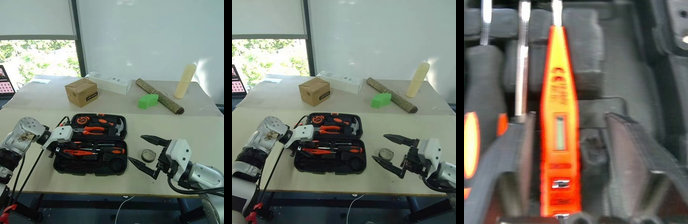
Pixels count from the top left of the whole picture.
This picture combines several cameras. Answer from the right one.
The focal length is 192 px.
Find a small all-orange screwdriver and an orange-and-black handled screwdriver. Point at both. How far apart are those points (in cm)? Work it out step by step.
Small all-orange screwdriver: at (558, 122), depth ≈ 9.5 cm
Orange-and-black handled screwdriver: at (471, 132), depth ≈ 9.2 cm
Gap across the image ≈ 4.2 cm
Depth gap = 9.5 - 9.2 = 0.3 cm
Straight-line distance = sqrt(gap across the image^2 + depth gap^2) = sqrt(4.2^2 + 0.3^2) = 4.2 cm
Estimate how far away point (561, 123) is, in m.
0.095
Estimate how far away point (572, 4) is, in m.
0.133
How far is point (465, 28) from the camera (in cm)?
11.0
